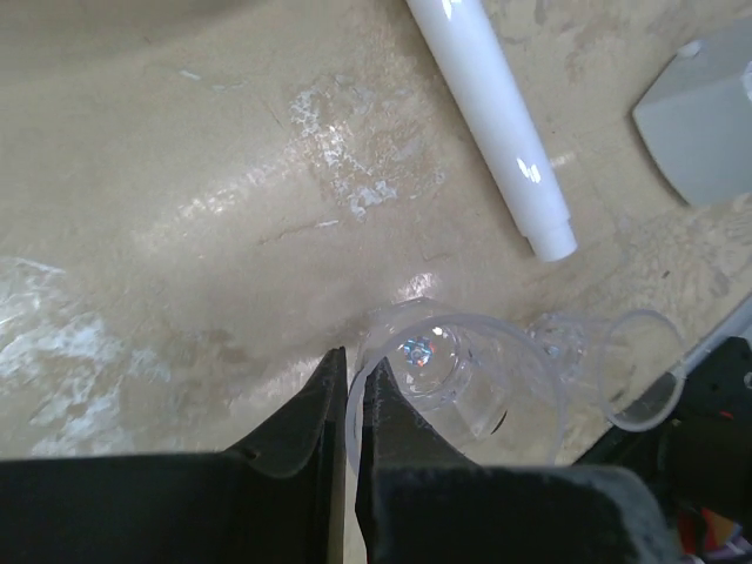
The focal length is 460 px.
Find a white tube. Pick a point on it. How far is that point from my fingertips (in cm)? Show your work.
Where the fingertips would meet: at (358, 361), depth ≈ 14.8 cm
White tube: at (455, 26), depth ≈ 23.6 cm
Forward = object depth − fingertip depth = 23.6 − 14.8 = 8.8 cm
Right of the fingertips ≈ 4.6 cm
Down from the fingertips ≈ -15.9 cm
Total distance = √(forward² + right² + down²) = √(8.8² + 4.6² + (-15.9)²) = 18.7 cm
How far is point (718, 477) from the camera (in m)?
0.283
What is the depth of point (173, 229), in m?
0.225
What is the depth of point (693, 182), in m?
0.321
